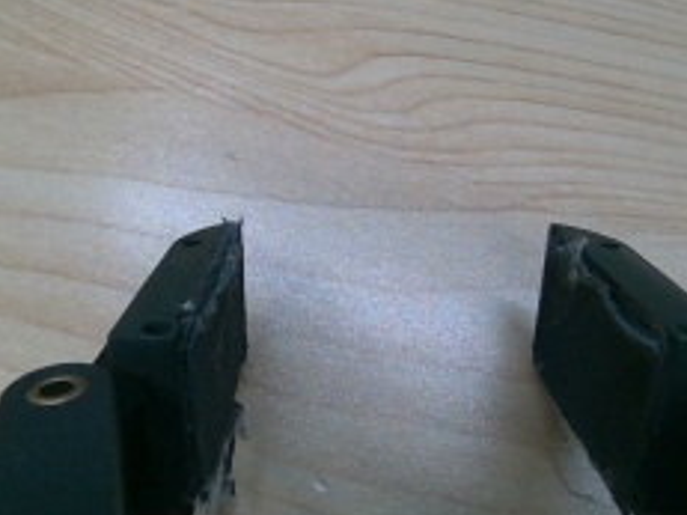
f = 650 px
camera-to-point [634, 299] distance ... 7.4 centimeters
line length point [634, 299] to point [364, 450] ... 4.9 centimeters
point [331, 391] depth value ... 10.6 centimeters
camera depth of point [518, 117] ... 13.2 centimeters
nearer of point [432, 331] and point [57, 75] ... point [432, 331]
spatial distance point [518, 117] to point [301, 197] ... 4.8 centimeters
